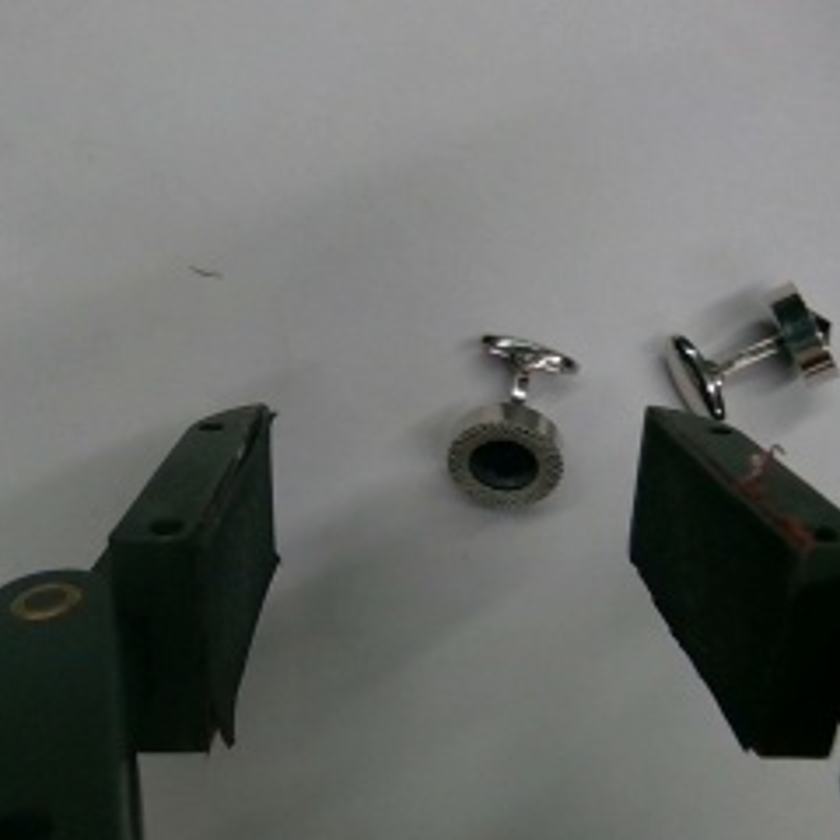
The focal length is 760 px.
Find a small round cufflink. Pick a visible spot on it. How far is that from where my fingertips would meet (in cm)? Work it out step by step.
Where the fingertips would meet: at (446, 471), depth ≈ 11.4 cm
Small round cufflink: at (509, 439), depth ≈ 11.7 cm
Ahead = object depth − fingertip depth = 11.7 − 11.4 = 0.3 cm
Right of the fingertips ≈ 1.0 cm
Down from the fingertips ≈ -0.5 cm
Total distance = √(ahead² + right² + down²) = √(0.3² + 1.0² + (-0.5)²) = 1.2 cm
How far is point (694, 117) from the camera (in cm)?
14.6
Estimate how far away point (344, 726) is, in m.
0.120
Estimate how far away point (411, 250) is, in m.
0.137
